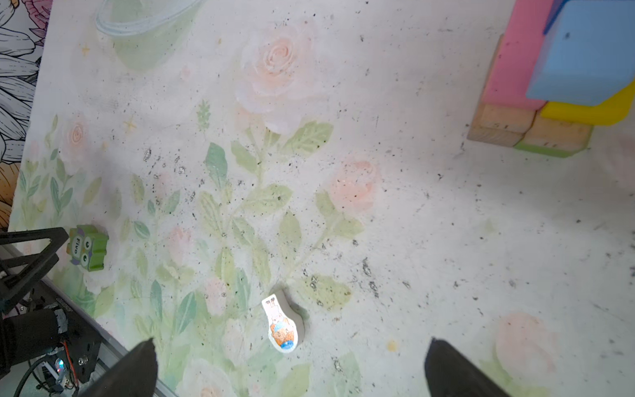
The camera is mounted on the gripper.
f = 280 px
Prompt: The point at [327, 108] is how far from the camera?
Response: 0.265 m

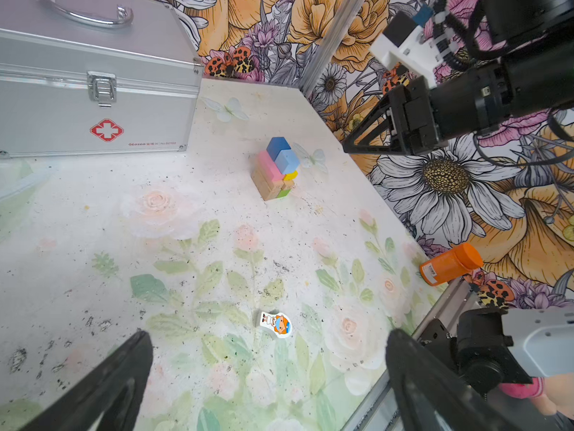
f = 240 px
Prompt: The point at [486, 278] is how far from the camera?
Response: 0.642 m

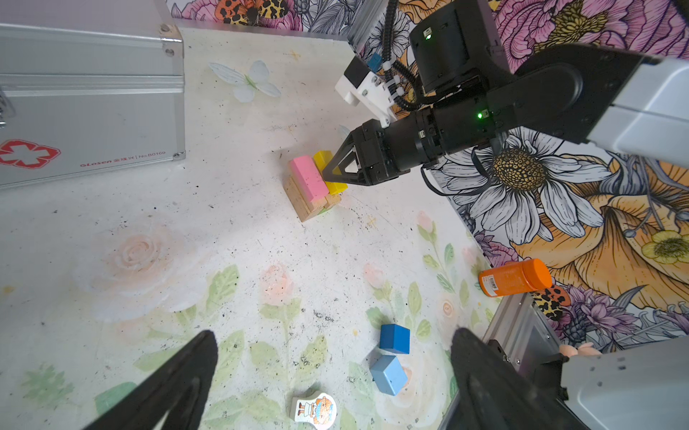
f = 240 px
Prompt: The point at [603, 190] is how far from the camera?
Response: 0.447 m

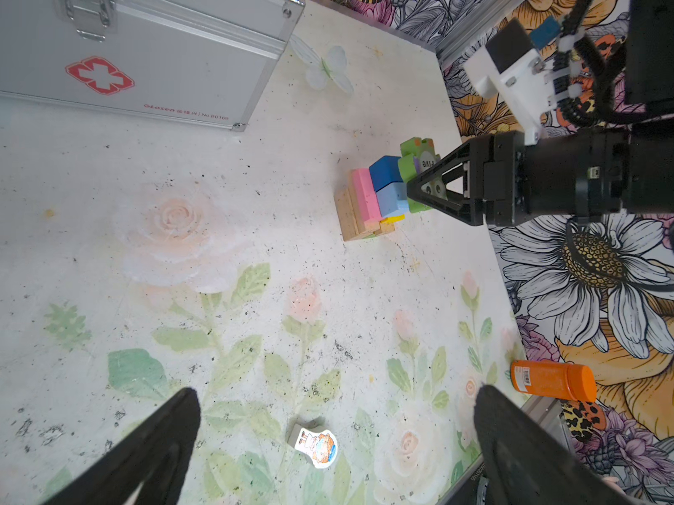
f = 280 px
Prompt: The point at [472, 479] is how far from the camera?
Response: 0.411 m

